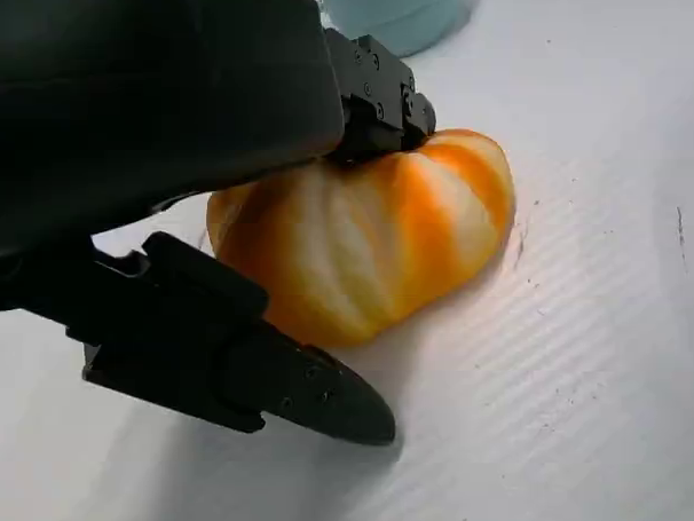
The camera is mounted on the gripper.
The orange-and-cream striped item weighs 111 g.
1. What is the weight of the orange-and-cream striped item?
The orange-and-cream striped item weighs 111 g.
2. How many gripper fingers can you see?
Two fingers
3. Is the surface at (582,473) or is the surface at (601,243) the farther one from the camera?
the surface at (601,243)
4. What distance separates the surface at (541,307) from the camera in meters?
~0.128 m
5. Range to the surface at (617,66) in meters?
~0.168 m
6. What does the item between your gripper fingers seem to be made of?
It seems to be a soft, squishy material, like bread or foam made to look like it.
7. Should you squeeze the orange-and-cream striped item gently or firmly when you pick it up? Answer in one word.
Gently
